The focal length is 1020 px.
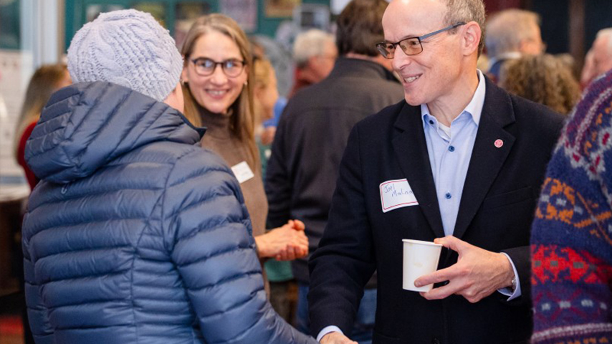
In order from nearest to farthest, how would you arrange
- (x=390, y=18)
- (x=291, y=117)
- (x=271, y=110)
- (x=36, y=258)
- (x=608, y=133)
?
(x=608, y=133) → (x=36, y=258) → (x=390, y=18) → (x=291, y=117) → (x=271, y=110)

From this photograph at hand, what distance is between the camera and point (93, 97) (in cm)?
190

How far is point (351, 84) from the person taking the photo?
386 cm

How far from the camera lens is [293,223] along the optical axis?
10.6 feet

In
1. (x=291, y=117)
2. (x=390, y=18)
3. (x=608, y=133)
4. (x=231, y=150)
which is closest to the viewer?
(x=608, y=133)

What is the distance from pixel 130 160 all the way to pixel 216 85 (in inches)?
52.1

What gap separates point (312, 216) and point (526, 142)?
1.49 m

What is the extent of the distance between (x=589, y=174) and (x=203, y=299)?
71 cm

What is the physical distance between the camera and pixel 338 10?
21.5ft

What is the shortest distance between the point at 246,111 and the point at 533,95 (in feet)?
5.06

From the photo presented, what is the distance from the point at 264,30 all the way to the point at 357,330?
913 centimetres

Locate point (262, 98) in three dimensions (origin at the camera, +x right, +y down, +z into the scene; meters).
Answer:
(-0.24, -0.40, 5.56)

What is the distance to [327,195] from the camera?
3.78m

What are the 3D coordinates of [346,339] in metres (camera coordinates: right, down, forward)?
(0.09, 0.37, 2.27)

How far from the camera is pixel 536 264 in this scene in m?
1.76

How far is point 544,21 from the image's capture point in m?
11.4

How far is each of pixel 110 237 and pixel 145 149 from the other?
0.18 metres

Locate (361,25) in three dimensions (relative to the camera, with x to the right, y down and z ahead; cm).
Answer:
(21, -57, 392)

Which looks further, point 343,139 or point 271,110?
point 271,110

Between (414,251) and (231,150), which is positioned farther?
(231,150)

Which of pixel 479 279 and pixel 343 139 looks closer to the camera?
pixel 479 279

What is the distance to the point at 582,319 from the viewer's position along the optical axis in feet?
5.61

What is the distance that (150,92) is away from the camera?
2003 millimetres
